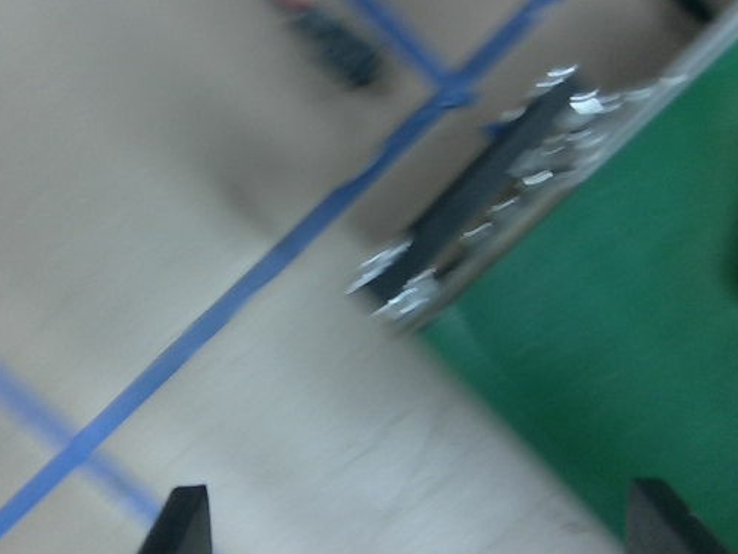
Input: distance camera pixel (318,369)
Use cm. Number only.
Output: 32.6
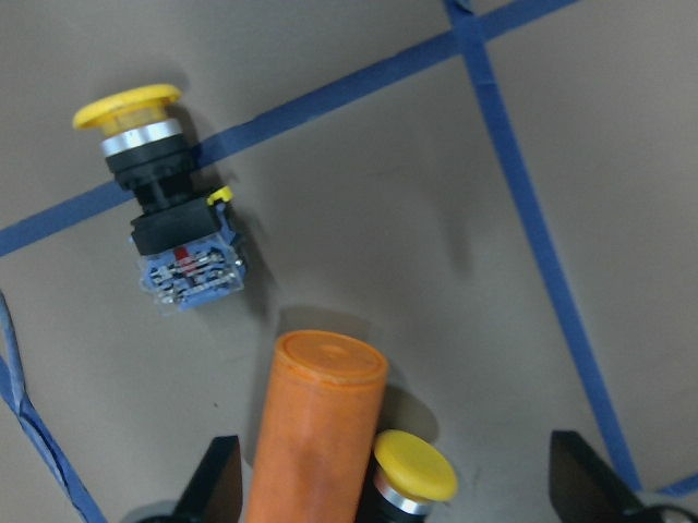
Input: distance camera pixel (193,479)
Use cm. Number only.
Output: 12.1
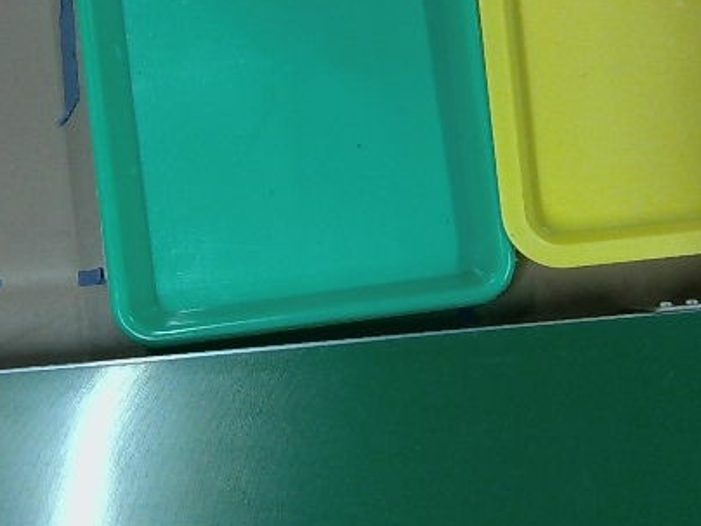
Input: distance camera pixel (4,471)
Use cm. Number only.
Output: 46.4
